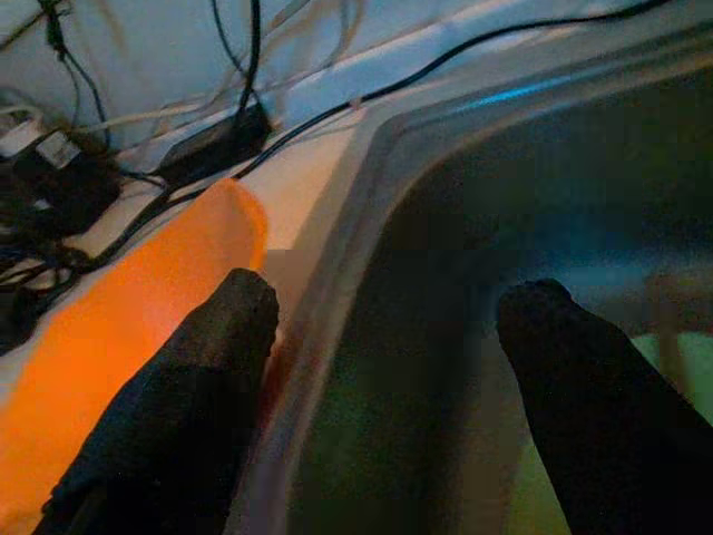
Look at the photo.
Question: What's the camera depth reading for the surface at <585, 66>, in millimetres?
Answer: 300 mm

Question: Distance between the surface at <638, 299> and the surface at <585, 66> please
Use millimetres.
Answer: 181 mm

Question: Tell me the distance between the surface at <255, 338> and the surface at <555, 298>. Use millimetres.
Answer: 60 mm

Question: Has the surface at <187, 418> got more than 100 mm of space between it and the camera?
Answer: no

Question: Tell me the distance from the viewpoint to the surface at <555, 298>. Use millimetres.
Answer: 89 mm

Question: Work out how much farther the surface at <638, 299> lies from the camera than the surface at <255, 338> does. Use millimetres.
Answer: 259 mm

